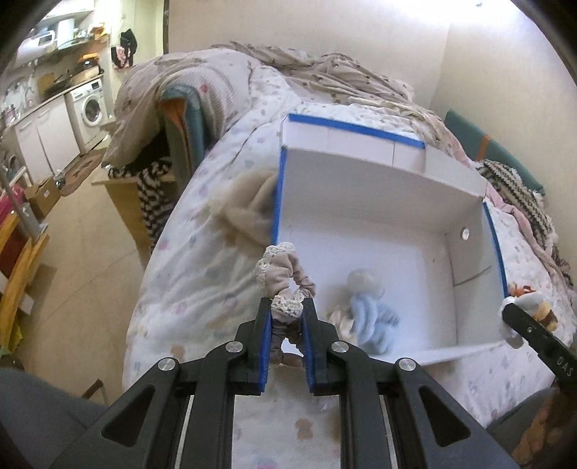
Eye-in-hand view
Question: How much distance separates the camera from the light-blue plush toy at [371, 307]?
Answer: 24.9cm

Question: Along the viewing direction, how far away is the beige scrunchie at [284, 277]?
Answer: 12.6cm

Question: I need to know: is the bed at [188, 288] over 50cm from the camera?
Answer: no

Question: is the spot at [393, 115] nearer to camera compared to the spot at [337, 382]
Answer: no

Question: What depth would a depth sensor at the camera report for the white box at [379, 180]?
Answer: 27.1cm

